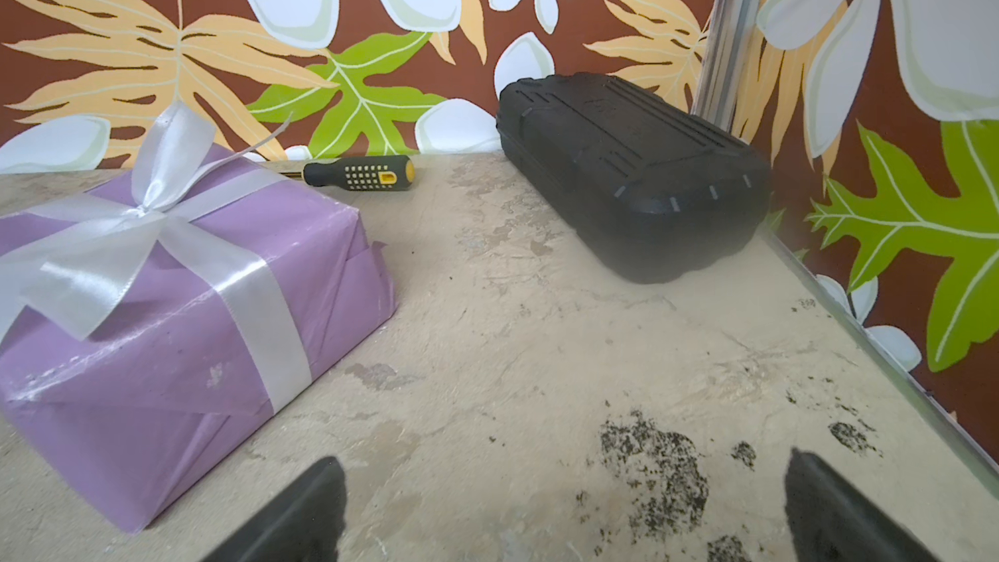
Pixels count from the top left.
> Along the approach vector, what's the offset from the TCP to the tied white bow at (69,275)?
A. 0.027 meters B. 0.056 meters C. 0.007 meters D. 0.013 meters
B
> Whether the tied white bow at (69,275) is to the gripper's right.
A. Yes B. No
B
